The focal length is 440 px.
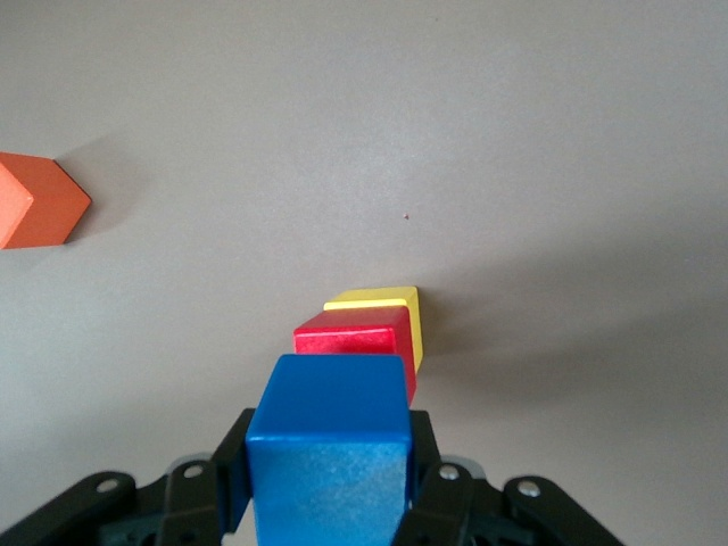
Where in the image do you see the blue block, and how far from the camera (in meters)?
(330,449), 0.126 meters

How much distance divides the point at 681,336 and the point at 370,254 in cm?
19.5

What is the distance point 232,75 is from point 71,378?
0.28 meters

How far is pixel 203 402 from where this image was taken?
34.3cm

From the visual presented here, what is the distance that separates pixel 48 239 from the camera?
0.34 metres

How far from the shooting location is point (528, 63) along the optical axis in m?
0.26

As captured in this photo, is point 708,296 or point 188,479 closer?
point 188,479

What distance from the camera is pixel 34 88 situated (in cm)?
34.2

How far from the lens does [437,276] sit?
288 millimetres

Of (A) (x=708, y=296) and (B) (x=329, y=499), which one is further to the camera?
(A) (x=708, y=296)

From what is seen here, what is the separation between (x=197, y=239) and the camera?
32.5 centimetres

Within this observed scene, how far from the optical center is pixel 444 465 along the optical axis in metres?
0.12

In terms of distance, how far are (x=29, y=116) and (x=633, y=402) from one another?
0.48 m

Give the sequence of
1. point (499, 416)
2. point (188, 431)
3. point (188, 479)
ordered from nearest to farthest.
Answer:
point (188, 479) < point (499, 416) < point (188, 431)

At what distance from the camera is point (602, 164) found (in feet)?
0.84

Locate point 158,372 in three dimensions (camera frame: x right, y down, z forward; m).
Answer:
(-0.166, 0.078, 0.349)

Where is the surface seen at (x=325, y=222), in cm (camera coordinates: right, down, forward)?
(-2.8, -3.6, 30.1)

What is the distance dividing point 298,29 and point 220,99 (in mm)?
72
